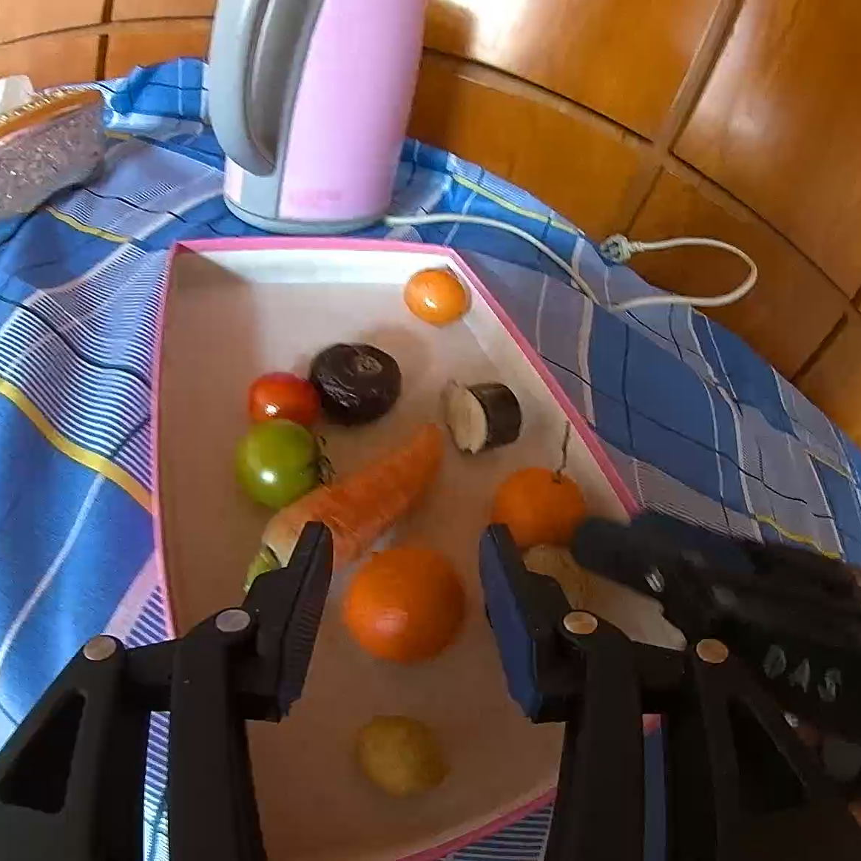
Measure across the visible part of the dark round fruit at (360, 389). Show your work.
True size ≈ 3.9 cm
Endpoints: (340, 343), (374, 421)
Size in the image = √((374 - 340)² + (421 - 343)²) = 85 px
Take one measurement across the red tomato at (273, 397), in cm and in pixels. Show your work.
True size ≈ 2.9 cm
Endpoints: (248, 395), (318, 401)
Size in the image = √((318 - 248)² + (401 - 395)²) = 70 px
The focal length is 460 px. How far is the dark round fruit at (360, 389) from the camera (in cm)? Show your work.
Depth = focal length × true size / size in the image = 460 × 3.9 / 85 = 21.1 cm
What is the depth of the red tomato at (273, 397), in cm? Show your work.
Depth = focal length × true size / size in the image = 460 × 2.9 / 70 = 19.1 cm
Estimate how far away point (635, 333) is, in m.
0.346
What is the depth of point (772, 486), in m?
0.302
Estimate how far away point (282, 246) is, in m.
0.254
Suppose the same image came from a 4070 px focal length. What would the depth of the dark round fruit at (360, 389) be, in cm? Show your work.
Depth = focal length × true size / size in the image = 4070 × 3.9 / 85 = 186.7 cm
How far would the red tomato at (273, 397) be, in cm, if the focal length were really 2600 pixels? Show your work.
Depth = focal length × true size / size in the image = 2600 × 2.9 / 70 = 107.7 cm
